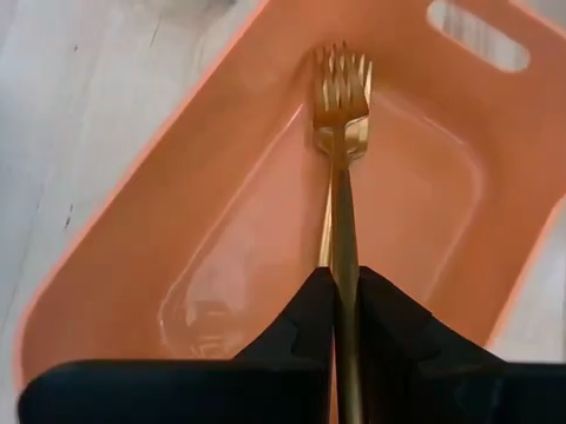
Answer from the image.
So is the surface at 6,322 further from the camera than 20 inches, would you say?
No.

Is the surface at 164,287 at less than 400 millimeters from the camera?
Yes.

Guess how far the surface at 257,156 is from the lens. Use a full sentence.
The z-distance from the camera to the surface at 257,156 is 20.2 centimeters.

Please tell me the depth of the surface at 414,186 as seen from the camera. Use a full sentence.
The surface at 414,186 sits 20.5 centimeters from the camera.

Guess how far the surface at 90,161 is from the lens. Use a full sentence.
From the viewpoint of this photo, the surface at 90,161 is 20.2 centimeters away.

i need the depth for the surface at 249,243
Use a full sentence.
Seen from the camera, the surface at 249,243 lies at a depth of 19.5 centimeters.

